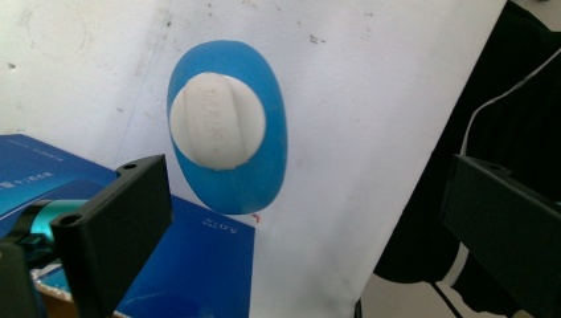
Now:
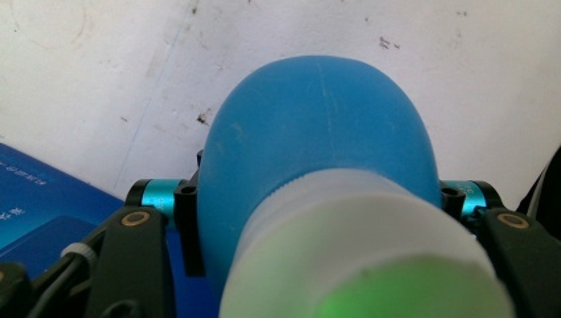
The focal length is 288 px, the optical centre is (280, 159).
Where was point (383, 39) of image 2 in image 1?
[312, 36]
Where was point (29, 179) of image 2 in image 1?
[51, 157]
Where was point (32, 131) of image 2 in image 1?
[47, 124]
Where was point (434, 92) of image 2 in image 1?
[355, 73]
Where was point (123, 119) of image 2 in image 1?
[119, 110]
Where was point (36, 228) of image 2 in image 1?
[63, 184]
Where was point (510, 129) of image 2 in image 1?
[415, 98]
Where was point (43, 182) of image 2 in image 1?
[61, 159]
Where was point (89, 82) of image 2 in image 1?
[91, 83]
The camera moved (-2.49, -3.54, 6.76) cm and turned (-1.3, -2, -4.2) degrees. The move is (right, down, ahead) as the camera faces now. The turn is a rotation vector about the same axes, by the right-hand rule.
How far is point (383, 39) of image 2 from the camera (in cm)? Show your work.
Same point in image 1: (312, 36)
Lens distortion: small
Corrected for the turn = (312, 36) rotated by (1.3, 2, 4.2) degrees = (332, 31)
Disparity in x = 332 - 383 = -51 px
Pixels from centre = 332 - 280 = 52 px
Depth = (focal length * move right - pixels from centre * move ahead) / disparity = (288 * (-2.49) - 52 * 6.76) / (-51) = (-717.12 - 351.52) / (-51) = -1068.64 / (-51) = 21.0 cm
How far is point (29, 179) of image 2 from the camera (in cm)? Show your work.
Same point in image 1: (51, 157)
Lens distortion: small
Corrected for the turn = (51, 157) rotated by (1.3, 2, 4.2) degrees = (68, 135)
Disparity in y = 135 - 179 = -44 px
Pixels from centre = 135 - 159 = -24 px
Depth = (focal length * move down - pixels from centre * move ahead) / disparity = (288 * (-3.54) - (-24) * 6.76) / (-44) = (-1019.52 - (-162.24)) / (-44) = -857.28 / (-44) = 19.5 cm
